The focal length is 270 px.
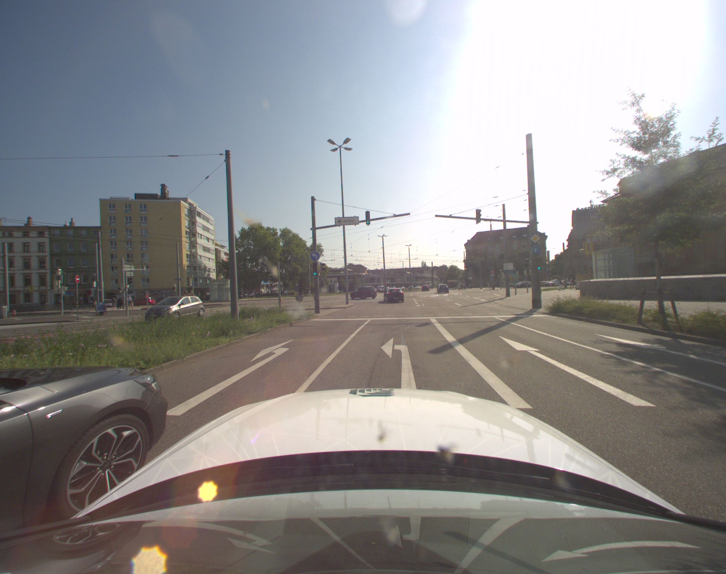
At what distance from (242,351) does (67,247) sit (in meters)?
79.3

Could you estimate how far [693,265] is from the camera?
27.3m

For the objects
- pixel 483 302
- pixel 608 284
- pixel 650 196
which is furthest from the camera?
pixel 483 302

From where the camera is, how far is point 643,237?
8450mm

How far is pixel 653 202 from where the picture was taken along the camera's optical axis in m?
8.36

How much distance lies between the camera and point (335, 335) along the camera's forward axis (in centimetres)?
880

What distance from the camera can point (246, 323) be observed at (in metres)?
9.06

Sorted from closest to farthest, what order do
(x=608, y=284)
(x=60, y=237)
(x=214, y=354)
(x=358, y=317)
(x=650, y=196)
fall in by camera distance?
1. (x=214, y=354)
2. (x=650, y=196)
3. (x=358, y=317)
4. (x=608, y=284)
5. (x=60, y=237)

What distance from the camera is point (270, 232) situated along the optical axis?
3134 inches

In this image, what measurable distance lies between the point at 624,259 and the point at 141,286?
81286mm

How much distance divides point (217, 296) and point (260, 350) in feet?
170

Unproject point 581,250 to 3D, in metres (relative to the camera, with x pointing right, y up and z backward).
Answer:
(20.01, 3.26, -25.53)

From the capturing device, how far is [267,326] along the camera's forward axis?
9.89 m

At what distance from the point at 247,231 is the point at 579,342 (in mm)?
73212

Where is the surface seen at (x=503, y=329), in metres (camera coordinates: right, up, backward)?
(4.75, -1.52, -9.55)

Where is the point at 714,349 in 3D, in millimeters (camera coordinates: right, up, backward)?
(7741, -1405, -6068)

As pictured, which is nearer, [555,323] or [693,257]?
[555,323]

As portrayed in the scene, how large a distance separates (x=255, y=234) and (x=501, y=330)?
72.9 meters

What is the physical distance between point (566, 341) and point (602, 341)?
83 cm

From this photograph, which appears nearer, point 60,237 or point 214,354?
point 214,354

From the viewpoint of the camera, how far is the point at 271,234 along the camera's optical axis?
261ft

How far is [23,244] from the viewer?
55865 millimetres

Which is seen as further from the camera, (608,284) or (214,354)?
(608,284)
